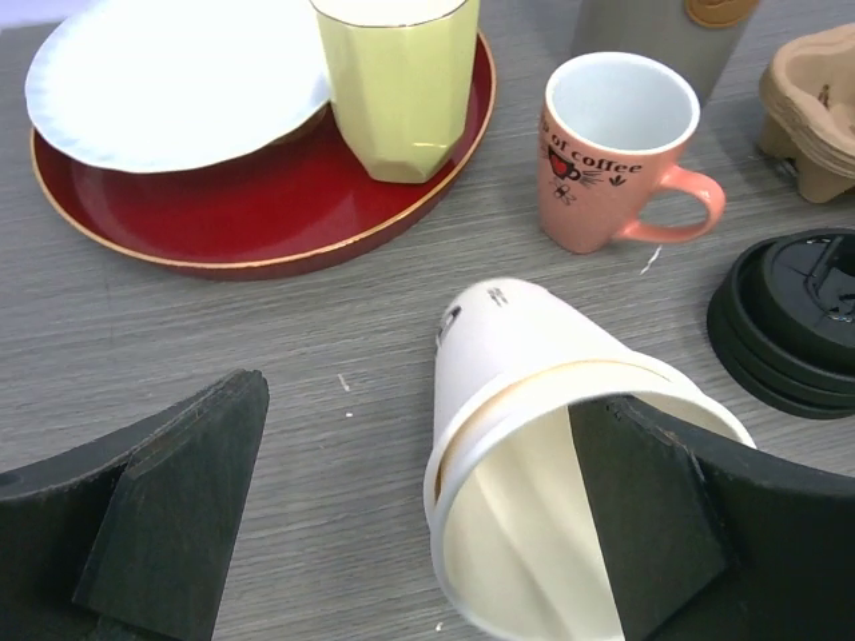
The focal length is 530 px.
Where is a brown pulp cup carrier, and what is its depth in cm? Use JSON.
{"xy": [808, 79], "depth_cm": 31.3}
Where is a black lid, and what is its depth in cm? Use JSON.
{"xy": [782, 310], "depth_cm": 23.3}
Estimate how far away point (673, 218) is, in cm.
31.5
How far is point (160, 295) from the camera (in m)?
0.298
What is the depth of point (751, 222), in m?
0.311
